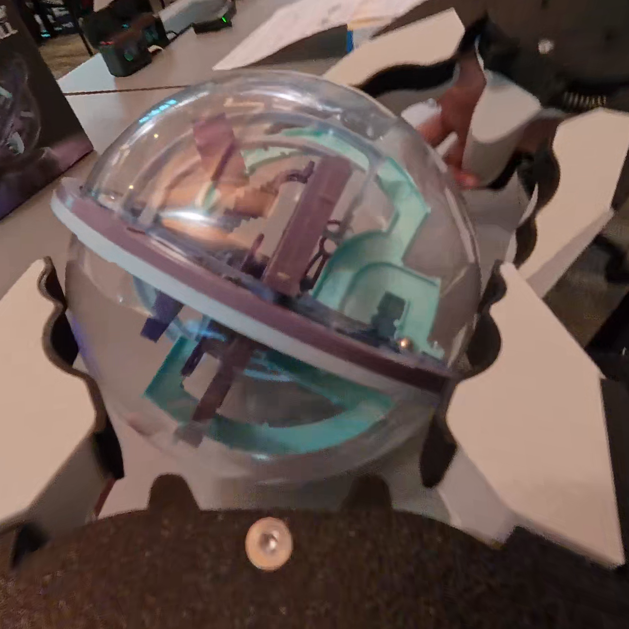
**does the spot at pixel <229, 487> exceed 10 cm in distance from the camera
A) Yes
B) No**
A

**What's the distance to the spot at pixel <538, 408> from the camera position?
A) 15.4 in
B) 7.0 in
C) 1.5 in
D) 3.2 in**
D

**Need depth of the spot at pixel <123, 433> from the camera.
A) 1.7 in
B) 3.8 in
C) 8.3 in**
C

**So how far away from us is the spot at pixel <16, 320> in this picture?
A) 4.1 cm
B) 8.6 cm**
B

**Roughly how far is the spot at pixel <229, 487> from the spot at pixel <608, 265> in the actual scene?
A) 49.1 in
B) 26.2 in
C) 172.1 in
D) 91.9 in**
A

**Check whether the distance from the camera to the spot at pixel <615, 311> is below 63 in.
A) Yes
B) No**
A

